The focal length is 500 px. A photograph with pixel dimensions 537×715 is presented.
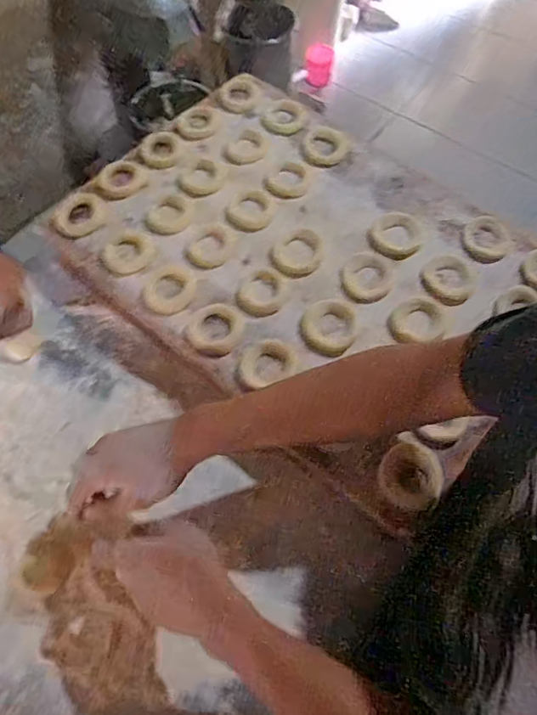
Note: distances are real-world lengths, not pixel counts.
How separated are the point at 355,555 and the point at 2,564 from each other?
373 mm

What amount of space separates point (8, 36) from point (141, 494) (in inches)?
68.98

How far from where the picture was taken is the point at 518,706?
41.7 cm

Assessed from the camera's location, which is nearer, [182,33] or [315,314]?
[315,314]

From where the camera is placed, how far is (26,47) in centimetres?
160.4

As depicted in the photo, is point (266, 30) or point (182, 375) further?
point (266, 30)

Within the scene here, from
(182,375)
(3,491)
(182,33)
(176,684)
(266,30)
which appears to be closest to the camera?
(176,684)

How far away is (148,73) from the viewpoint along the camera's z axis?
1.757m

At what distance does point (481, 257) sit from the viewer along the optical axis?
66.4 cm

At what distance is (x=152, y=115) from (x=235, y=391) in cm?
172.1

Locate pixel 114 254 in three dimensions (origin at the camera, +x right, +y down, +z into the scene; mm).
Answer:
(-202, -135, 655)

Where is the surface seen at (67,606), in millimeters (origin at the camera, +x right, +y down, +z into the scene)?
(-207, 257, 515)

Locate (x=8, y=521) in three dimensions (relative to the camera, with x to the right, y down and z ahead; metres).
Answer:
(-0.282, 0.178, 0.542)

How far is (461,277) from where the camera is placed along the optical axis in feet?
2.123

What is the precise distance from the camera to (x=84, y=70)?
171.7 cm

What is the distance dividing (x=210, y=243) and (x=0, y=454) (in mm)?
363

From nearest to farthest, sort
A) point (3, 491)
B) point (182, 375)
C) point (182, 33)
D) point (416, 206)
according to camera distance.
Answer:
point (3, 491) < point (182, 375) < point (416, 206) < point (182, 33)

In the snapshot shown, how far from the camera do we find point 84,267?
2.136 ft

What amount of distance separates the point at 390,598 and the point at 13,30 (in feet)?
6.223

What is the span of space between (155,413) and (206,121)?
0.458 meters

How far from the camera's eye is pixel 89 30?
1594 mm

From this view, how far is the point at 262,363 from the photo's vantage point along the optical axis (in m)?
0.587

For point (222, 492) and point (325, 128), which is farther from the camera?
point (325, 128)
